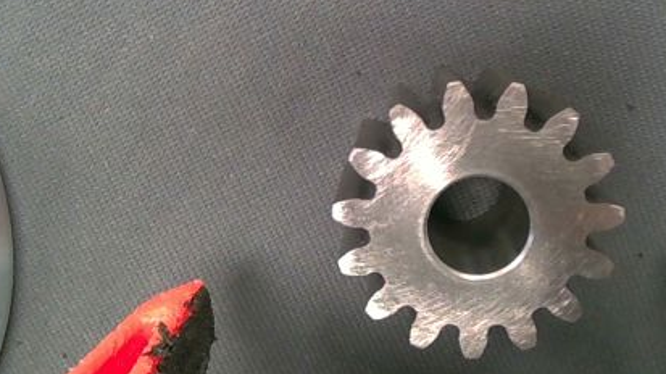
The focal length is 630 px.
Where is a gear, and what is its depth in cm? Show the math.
Position in the image: (476, 274)
Opposite edges: (453, 83), (496, 324)
Apparent size = √((496 − 453)² + (324 − 83)²) = 245 px
True size ≈ 3.7 cm
Depth = focal length × true size ÷ apparent size = 630 × 3.7 ÷ 245 = 9.5 cm
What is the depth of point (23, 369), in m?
0.12
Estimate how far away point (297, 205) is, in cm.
11.3
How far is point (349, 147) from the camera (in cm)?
11.1
